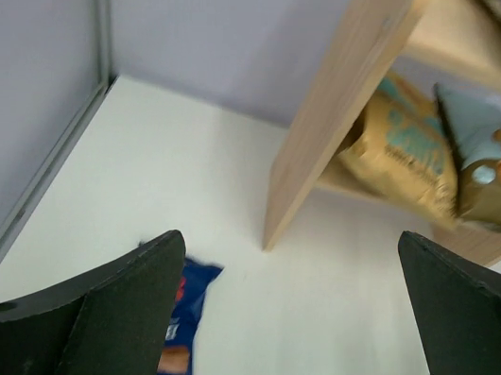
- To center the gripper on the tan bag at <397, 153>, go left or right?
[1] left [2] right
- [2]
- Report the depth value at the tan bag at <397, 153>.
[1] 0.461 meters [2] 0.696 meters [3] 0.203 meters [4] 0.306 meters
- [1]
